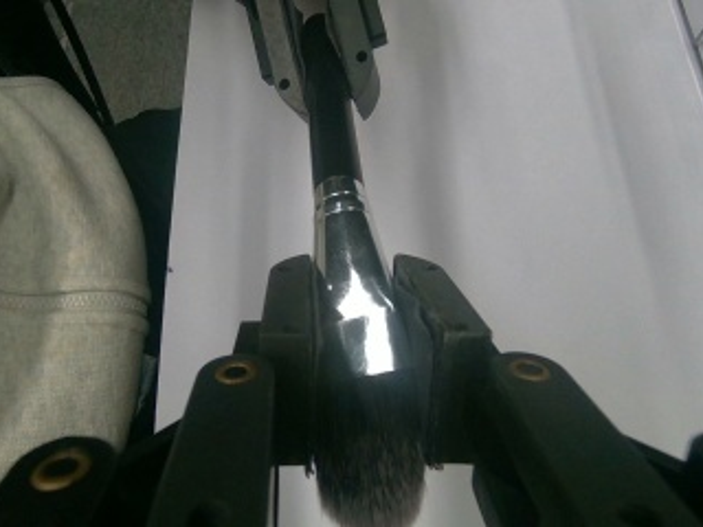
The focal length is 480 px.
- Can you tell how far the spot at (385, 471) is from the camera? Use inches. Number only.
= 3.1
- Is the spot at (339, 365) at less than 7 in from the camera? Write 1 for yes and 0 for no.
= 1
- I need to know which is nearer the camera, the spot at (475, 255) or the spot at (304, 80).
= spot at (304, 80)
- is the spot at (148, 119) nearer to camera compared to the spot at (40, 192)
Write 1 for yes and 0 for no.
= 0
